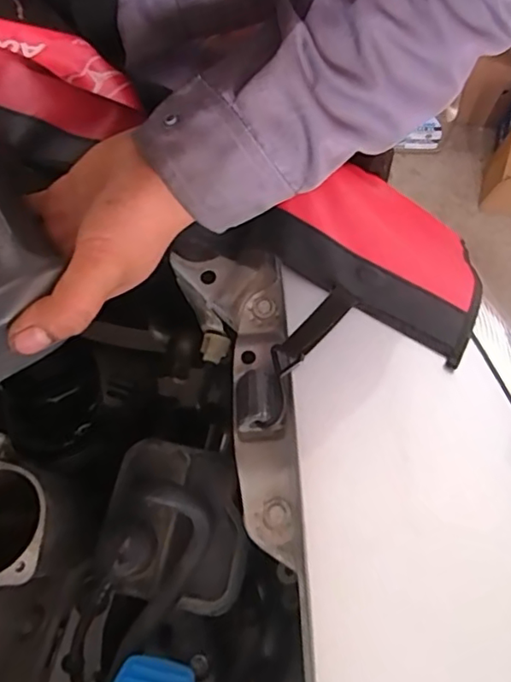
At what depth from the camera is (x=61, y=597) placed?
52.9 cm

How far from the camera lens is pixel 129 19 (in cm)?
35.0

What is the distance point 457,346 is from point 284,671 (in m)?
0.284

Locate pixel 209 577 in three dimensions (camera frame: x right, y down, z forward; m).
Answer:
(-0.027, 0.149, 0.405)

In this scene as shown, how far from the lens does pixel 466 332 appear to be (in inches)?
15.10

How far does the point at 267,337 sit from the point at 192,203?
0.129 metres

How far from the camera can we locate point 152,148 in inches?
11.84

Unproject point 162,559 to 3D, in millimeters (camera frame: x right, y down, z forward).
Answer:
(-58, 140, 415)

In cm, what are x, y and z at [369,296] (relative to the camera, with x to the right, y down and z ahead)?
(8.0, -3.2, 38.7)

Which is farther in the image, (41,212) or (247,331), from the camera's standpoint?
(247,331)

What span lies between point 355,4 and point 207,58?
6.42 inches

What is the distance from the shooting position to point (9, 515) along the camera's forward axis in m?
0.467

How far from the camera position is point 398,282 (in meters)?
0.397

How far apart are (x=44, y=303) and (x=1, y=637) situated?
290 millimetres

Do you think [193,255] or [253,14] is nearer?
[253,14]

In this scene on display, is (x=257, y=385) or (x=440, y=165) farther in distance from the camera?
(x=440, y=165)

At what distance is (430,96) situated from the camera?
0.297 m

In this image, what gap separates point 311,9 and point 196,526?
1.034ft

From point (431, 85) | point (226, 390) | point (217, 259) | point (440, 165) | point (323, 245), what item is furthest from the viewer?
point (440, 165)

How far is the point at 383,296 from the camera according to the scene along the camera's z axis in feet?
1.271

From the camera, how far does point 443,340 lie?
0.374m

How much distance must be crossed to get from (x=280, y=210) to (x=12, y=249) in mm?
184

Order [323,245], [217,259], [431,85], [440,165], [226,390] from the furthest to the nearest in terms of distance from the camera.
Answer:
[440,165], [226,390], [217,259], [323,245], [431,85]
